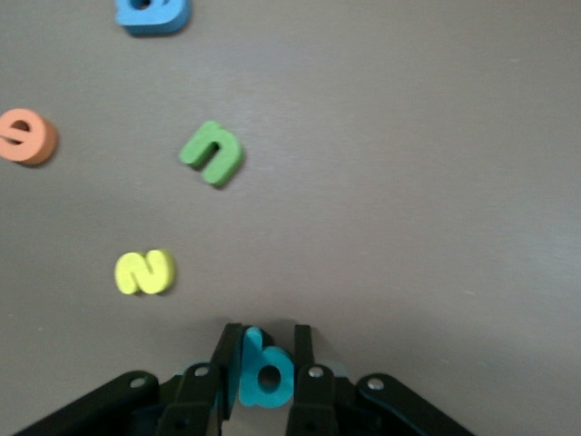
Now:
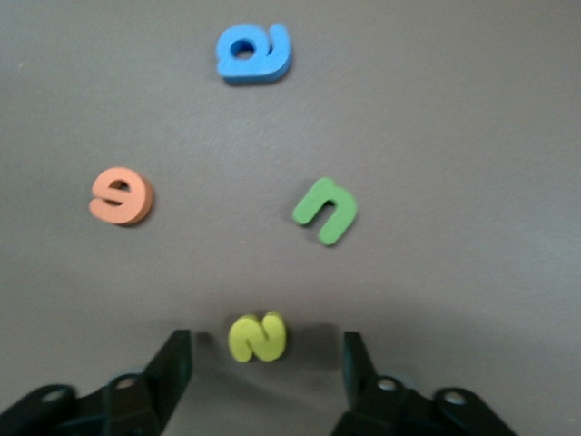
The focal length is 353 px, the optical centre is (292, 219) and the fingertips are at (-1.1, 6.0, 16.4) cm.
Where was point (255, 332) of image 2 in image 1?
[140, 266]
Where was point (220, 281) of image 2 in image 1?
[113, 218]
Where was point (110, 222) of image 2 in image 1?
[9, 159]
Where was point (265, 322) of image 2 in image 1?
[150, 256]
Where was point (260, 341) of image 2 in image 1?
[144, 274]
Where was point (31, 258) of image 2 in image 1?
out of view
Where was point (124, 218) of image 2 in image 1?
[23, 156]
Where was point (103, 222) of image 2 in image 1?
[4, 159]
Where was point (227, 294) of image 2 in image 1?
[119, 231]
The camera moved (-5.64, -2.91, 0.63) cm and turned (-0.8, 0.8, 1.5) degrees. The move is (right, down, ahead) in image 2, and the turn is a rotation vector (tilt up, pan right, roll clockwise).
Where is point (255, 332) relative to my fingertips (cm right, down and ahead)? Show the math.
Same point in image 1: (140, 266)
Lens distortion: small
Corrected for the turn = (140, 266) rotated by (0.8, -0.8, -1.5) degrees = (136, 265)
Parallax in x = 136 − 255 = -119 px
Pixels from centre = 136 − 292 = -156 px
Depth = (focal length × move right − pixels from centre × move ahead) ÷ parallax = (353 × (-5.64) − (-156) × 0.63) ÷ (-119) = (-1990.92 − (-98.28)) ÷ (-119) = -1892.64 ÷ (-119) = 15.9 cm
Right of the camera = (x − centre x) × depth ÷ focal length = (255 − 292) × 15.9 ÷ 353 = -1.7 cm
Down from the camera = (y − centre y) × depth ÷ focal length = (332 − 219) × 15.9 ÷ 353 = 5.1 cm
From the fingertips = (right, down, depth) − fingertips = (-1.7, 5.1, 15.9) − (-1.1, 6.0, 16.4) = (-0.6, -0.9, -0.5) cm
Would the fingertips close on that exact spot? yes
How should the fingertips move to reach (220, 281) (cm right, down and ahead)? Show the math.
Same point in image 1: (113, 218)
Lens distortion: small
Corrected for the turn = (113, 218) rotated by (0.8, -0.8, -1.5) degrees = (107, 218)
Parallax in x = 107 − 220 = -113 px
Pixels from centre = 107 − 292 = -185 px
Depth = (focal length × move right − pixels from centre × move ahead) ÷ parallax = (353 × (-5.64) − (-185) × 0.63) ÷ (-113) = (-1990.92 − (-116.55)) ÷ (-113) = -1874.37 ÷ (-113) = 16.6 cm
Right of the camera = (x − centre x) × depth ÷ focal length = (220 − 292) × 16.6 ÷ 353 = -3.4 cm
Down from the camera = (y − centre y) × depth ÷ focal length = (281 − 219) × 16.6 ÷ 353 = 2.9 cm
From the fingertips = (right, down, depth) − fingertips = (-3.4, 2.9, 16.6) − (-1.1, 6.0, 16.4) = (-2.3, -3.1, 0.2) cm
Would the fingertips close on that exact spot? no
